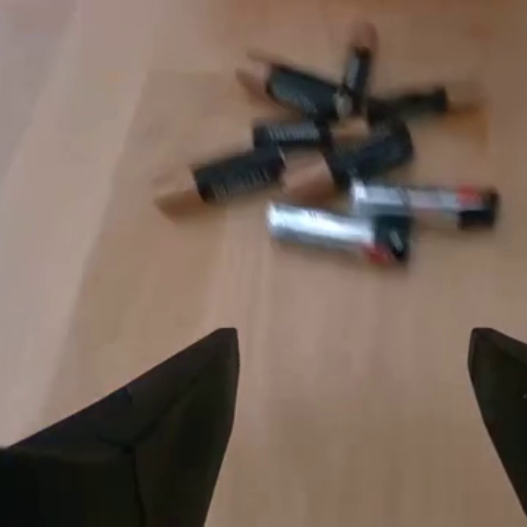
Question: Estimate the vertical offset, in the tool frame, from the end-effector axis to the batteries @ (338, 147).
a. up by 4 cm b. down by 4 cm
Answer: a.

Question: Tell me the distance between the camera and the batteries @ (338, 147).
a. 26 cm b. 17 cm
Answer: b.

